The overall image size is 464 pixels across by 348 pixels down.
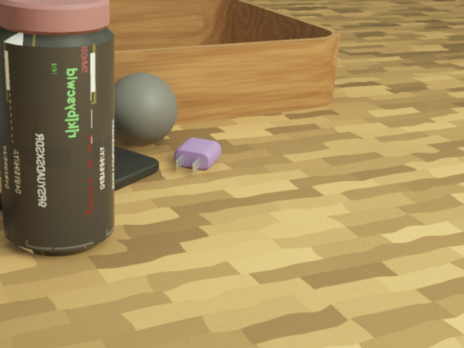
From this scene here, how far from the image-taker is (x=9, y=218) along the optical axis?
42.1cm

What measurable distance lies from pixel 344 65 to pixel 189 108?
30.1cm

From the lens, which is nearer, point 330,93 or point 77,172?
point 77,172

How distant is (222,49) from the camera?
0.651 m

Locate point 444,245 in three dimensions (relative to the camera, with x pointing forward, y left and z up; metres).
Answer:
(0.467, -0.130, -0.044)

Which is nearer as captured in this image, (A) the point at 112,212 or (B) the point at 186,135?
(A) the point at 112,212

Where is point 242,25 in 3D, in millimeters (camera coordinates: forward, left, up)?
(885, -12, 172)

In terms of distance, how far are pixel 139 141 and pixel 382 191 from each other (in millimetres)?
186

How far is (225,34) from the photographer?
3.012 ft

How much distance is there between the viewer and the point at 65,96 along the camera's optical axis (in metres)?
0.388

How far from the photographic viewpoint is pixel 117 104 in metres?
0.571

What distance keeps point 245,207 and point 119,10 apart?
1.447 ft

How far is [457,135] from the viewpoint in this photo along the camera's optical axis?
670mm

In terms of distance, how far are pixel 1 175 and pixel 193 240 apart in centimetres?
11.6

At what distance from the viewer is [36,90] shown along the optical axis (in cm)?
38.4

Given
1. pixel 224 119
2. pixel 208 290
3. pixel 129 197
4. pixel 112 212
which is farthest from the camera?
pixel 224 119

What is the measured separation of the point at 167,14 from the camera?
35.33 inches
